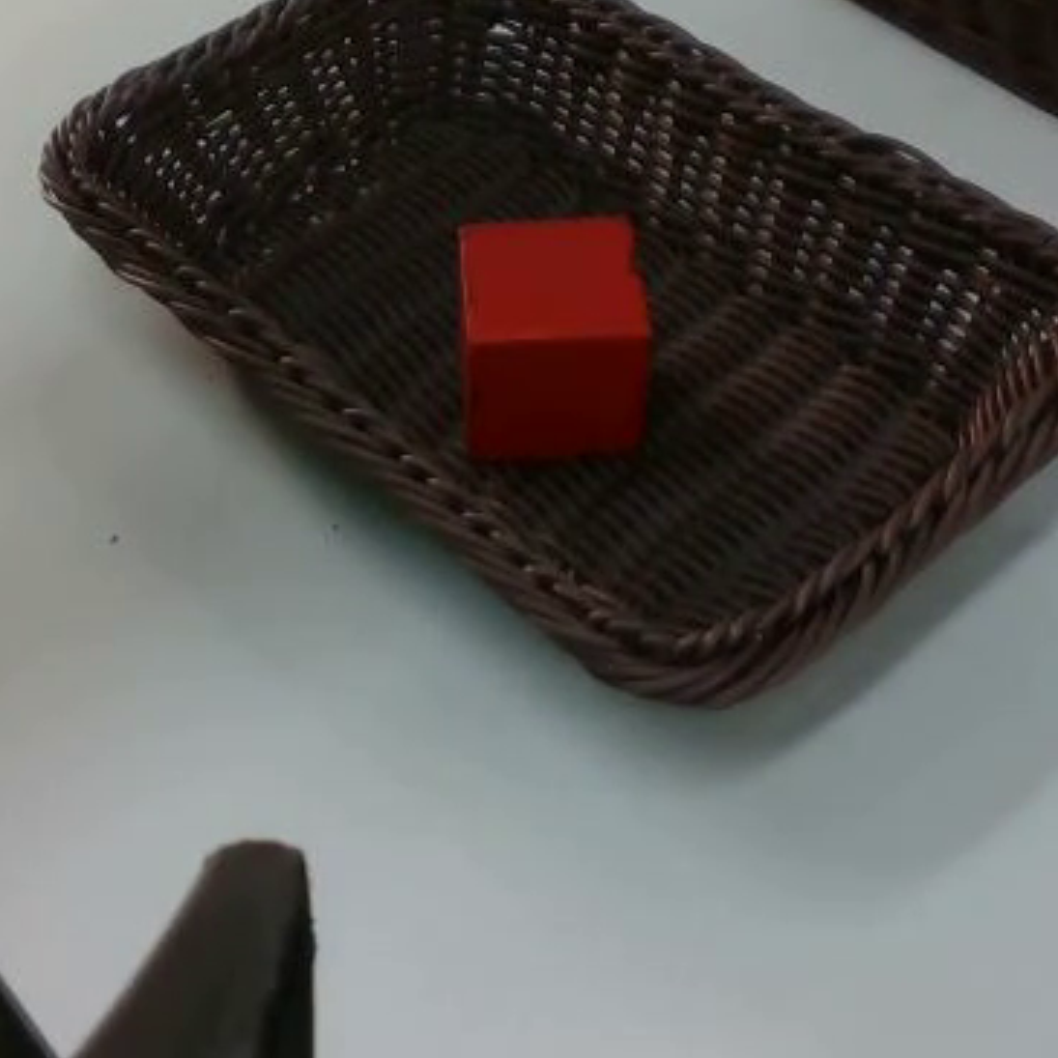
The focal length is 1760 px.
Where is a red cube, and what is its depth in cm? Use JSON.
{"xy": [552, 337], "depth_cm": 47.4}
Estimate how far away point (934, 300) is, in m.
0.507
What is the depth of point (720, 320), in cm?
54.6
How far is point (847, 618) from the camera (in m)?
0.414
